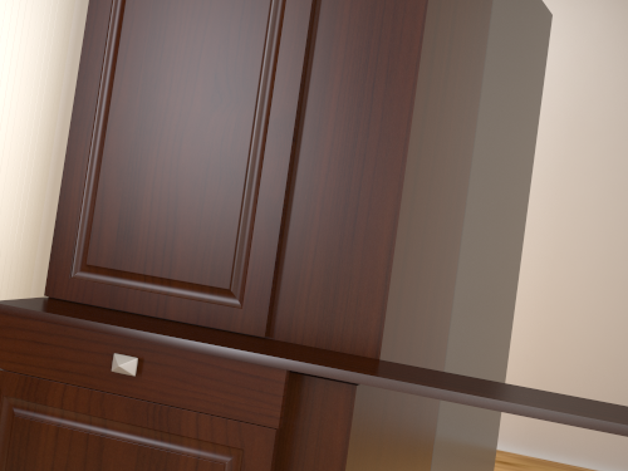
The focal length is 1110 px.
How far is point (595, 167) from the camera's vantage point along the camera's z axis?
17.2 ft

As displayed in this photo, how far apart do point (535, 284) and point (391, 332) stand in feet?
10.9

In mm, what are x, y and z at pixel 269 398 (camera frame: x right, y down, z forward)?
(-78, 285, 1990)

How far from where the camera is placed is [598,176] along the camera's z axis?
5.24 metres

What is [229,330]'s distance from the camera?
2222 mm

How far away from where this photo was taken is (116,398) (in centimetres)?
209

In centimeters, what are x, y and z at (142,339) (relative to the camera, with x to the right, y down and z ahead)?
(-31, 19, 207)

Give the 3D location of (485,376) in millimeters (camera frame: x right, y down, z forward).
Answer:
(486, 396, 3181)

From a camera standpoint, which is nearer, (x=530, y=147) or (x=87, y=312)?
(x=87, y=312)

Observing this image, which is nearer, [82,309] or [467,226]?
[82,309]

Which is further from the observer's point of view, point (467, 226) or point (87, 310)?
point (467, 226)

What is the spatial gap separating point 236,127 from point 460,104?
54 cm

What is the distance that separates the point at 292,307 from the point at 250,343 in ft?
0.42

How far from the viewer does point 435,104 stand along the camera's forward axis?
7.36 ft

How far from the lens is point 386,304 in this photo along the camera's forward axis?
211 cm

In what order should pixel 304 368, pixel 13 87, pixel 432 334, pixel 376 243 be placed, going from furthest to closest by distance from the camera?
pixel 13 87 → pixel 432 334 → pixel 376 243 → pixel 304 368

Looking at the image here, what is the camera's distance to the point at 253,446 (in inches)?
78.6

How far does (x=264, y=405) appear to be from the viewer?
1994 mm

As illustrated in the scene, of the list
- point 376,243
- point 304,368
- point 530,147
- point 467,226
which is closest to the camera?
point 304,368

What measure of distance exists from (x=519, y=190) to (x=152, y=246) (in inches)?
55.9

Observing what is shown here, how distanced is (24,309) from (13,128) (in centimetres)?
342

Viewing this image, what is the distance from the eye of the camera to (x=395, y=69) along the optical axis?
2110mm

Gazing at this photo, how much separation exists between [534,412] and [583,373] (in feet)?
11.7
